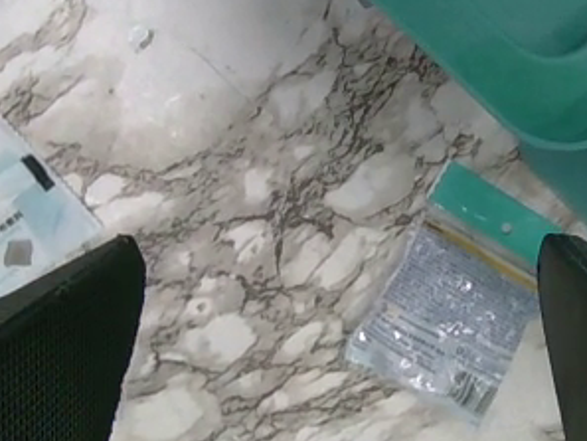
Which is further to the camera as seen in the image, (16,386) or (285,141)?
(285,141)

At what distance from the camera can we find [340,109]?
0.317 metres

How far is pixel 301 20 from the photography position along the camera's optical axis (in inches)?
12.07

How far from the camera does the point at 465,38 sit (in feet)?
0.690

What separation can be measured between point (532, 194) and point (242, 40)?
5.49 inches

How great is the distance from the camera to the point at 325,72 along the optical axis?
31.2 centimetres

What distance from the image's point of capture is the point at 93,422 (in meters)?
0.128

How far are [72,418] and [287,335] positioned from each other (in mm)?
227

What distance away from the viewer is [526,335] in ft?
1.139

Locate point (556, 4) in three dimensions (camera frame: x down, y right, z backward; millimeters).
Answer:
(-63, 77, -216)

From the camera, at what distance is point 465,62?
0.678ft

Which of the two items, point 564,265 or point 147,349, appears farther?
point 147,349

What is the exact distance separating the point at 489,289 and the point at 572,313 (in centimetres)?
20.7

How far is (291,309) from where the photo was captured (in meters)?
0.340

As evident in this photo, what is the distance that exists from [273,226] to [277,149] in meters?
0.033

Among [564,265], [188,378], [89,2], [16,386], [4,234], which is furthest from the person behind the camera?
[188,378]

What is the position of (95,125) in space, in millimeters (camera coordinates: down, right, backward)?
(-38, -78, -317)

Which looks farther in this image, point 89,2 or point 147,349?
point 147,349

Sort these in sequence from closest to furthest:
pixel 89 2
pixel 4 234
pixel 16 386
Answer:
pixel 16 386 → pixel 89 2 → pixel 4 234

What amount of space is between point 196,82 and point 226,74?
1.2 centimetres

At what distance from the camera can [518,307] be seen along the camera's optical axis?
0.332 meters

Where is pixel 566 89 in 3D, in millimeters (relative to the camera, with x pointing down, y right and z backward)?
(-37, 77, -209)
